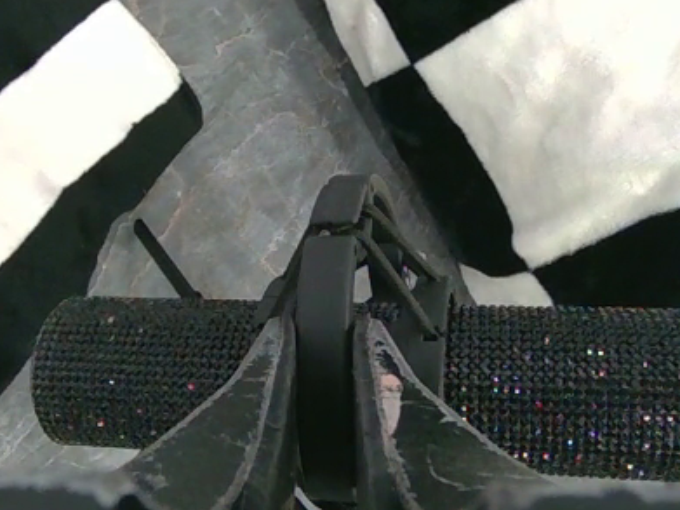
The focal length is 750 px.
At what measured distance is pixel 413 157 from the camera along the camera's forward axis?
499 mm

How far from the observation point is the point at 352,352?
0.128m

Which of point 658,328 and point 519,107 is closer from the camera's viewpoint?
point 658,328

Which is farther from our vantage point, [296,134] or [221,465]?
[296,134]

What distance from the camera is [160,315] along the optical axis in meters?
0.184

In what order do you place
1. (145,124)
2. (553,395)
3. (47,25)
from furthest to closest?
(145,124), (47,25), (553,395)

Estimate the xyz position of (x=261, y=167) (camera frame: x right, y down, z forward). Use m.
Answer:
(-0.049, -0.055, 0.472)

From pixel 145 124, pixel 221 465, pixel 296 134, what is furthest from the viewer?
pixel 296 134

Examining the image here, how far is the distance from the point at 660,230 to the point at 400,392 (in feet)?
1.149

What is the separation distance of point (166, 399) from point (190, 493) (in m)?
0.108

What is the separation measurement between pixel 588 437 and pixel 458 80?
308mm

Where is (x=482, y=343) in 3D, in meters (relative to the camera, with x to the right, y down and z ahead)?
(0.030, 0.019, 0.159)

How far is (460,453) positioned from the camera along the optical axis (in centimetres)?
8.3

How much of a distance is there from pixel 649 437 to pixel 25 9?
1.133ft

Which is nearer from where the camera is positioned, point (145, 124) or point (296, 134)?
point (145, 124)

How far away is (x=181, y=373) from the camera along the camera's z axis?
17.4 centimetres

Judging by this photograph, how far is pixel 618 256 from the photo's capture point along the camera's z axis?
0.430 meters

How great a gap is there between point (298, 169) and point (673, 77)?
22.9cm

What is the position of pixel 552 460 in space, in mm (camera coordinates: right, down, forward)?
(42, 41, 152)

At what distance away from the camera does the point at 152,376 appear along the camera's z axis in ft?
0.575

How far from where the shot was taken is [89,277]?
0.379m

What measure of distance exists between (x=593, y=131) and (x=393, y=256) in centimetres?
27.3

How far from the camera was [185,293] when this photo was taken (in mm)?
418
